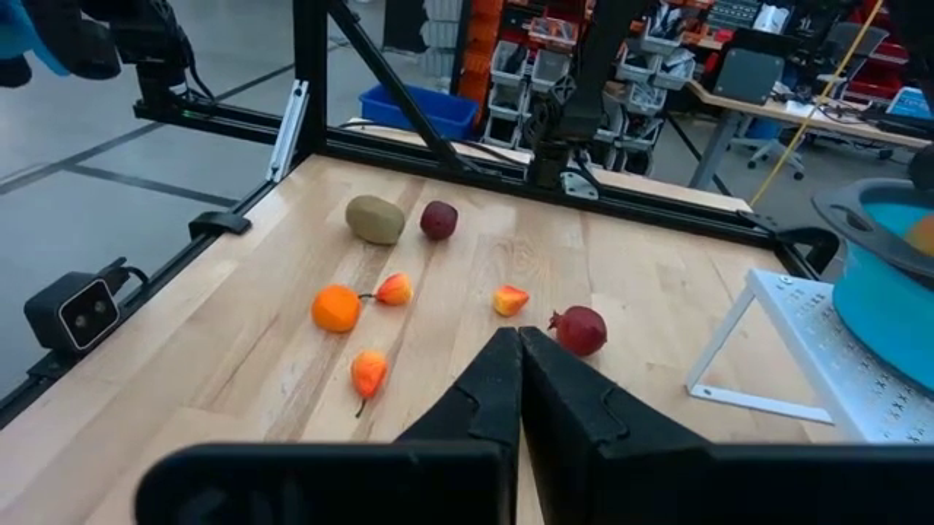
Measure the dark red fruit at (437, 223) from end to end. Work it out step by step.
True span ~ 4.6 cm
Opposite edges: (432, 238), (446, 202)
Span in pixels = sqrt((446 - 432)**2 + (238 - 202)**2) = 39 px
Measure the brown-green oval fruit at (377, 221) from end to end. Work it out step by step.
True span ~ 6.9 cm
Opposite edges: (346, 208), (401, 231)
Span in pixels = sqrt((401 - 346)**2 + (231 - 208)**2) = 60 px
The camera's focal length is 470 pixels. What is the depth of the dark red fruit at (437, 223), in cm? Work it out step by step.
Depth = focal length * true span / span in pixels = 470 * 4.6 / 39 = 55.4 cm
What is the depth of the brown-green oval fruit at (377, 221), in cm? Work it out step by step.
Depth = focal length * true span / span in pixels = 470 * 6.9 / 60 = 54.0 cm
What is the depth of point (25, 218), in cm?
178.2
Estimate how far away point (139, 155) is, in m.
2.31
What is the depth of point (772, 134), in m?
3.63
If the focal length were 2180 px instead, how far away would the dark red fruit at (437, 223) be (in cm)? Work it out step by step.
Depth = focal length * true span / span in pixels = 2180 * 4.6 / 39 = 257.1 cm
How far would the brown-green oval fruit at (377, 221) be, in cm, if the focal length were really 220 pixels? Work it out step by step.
Depth = focal length * true span / span in pixels = 220 * 6.9 / 60 = 25.3 cm
